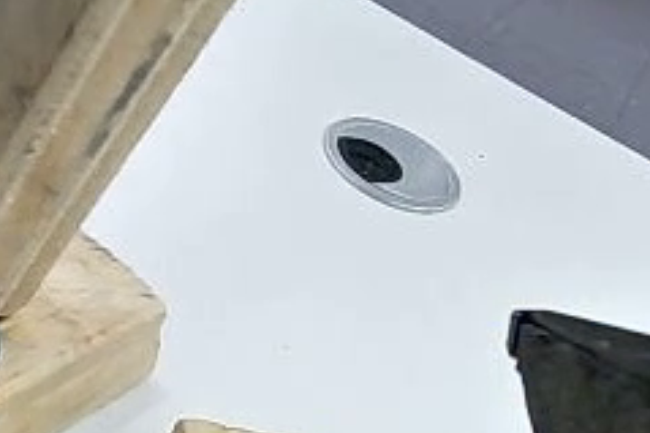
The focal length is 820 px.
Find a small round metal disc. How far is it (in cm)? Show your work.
Pixel: (382, 159)
Edge pixels: (328, 133), (457, 198)
Size in the image = √((457 − 328)² + (198 − 133)²) = 144 px
Real size ≈ 5.6 cm
Distance from the camera = focal length × real size / size in the image = 820 × 5.6 / 144 = 31.9 cm
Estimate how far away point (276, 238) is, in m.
0.27
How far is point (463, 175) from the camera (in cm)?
33.2
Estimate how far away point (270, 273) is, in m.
0.26
